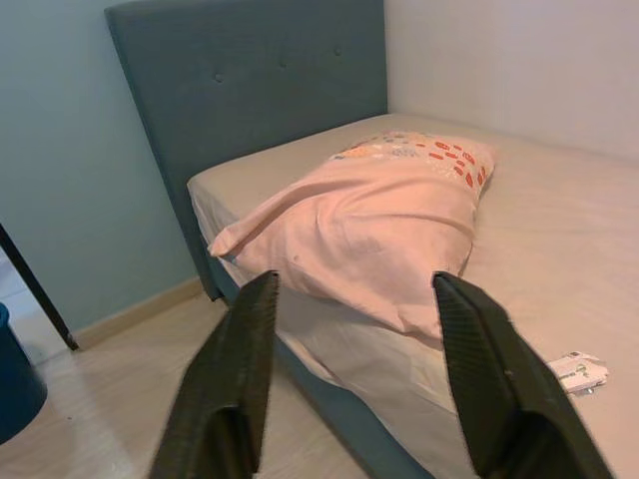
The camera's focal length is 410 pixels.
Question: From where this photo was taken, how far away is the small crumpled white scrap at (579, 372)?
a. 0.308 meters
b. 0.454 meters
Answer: b

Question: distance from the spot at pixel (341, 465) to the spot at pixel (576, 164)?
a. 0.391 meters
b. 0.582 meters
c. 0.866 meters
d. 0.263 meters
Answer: c

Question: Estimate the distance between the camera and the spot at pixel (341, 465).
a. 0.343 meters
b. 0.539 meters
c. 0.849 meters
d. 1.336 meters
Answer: c

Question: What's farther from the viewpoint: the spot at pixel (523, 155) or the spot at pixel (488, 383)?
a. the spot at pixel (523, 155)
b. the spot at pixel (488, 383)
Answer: a

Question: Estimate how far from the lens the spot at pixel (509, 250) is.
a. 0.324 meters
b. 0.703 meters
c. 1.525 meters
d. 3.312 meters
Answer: b

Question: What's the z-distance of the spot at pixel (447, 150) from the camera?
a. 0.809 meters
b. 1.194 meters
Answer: a

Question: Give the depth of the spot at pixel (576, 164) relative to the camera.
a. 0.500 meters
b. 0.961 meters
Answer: b

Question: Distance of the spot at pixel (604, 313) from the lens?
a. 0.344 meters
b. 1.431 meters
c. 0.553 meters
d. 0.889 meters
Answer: c

